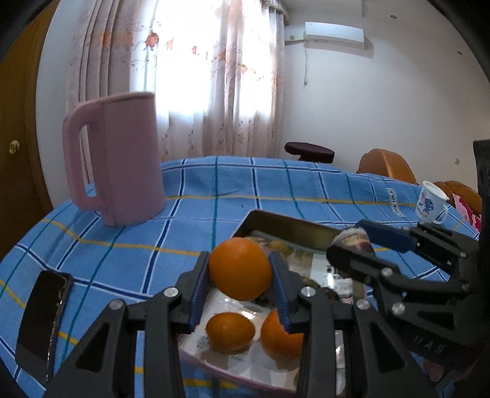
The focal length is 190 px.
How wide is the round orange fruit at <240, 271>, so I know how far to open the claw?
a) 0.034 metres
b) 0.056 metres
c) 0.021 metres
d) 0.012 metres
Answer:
a)
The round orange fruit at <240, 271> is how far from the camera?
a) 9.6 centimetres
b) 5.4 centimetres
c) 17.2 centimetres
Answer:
a)
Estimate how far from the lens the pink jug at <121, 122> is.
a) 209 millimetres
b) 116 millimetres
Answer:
a)
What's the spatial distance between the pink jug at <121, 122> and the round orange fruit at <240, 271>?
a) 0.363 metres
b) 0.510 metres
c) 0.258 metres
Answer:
c)
